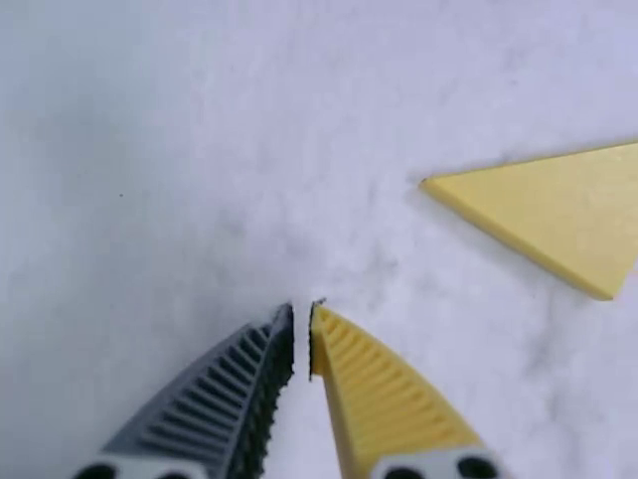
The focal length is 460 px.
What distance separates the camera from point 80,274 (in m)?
0.143

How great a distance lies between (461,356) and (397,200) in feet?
0.165

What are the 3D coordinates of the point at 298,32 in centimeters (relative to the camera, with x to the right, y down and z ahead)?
(-0.7, -6.9, 15.2)

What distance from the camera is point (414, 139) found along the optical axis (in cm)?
14.6

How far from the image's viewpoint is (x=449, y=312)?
5.48 inches

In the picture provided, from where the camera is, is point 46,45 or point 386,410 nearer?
point 386,410

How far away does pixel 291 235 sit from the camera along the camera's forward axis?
0.469 ft

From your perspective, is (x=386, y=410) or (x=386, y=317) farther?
(x=386, y=317)

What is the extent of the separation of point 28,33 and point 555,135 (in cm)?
17.9

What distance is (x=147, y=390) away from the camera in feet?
0.452

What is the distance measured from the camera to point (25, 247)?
0.144m

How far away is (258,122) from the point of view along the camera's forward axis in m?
0.148

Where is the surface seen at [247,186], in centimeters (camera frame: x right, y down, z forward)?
(-2.3, -1.7, 14.5)

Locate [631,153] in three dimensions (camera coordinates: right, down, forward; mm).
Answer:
(94, -26, 139)

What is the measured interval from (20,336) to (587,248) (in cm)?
17.1

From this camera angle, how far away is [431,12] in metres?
0.152

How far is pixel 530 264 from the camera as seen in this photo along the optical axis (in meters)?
0.140

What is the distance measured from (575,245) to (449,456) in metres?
0.082

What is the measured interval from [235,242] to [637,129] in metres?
0.131

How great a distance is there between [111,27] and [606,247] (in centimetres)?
17.1
